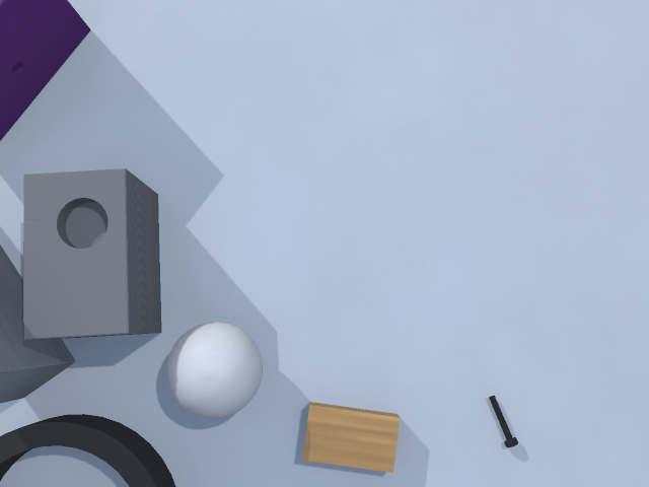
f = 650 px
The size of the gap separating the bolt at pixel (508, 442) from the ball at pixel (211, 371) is 10.1cm.
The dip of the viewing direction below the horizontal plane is 83°.
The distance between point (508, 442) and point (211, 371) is 13.3cm.
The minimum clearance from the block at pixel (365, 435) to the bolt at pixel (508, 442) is 4.1cm.
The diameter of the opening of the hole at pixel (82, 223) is 2.0cm.
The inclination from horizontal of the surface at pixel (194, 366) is 16°.
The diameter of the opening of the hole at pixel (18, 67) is 0.7cm.
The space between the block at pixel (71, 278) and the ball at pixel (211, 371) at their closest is 1.2cm.
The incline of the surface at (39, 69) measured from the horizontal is 90°.
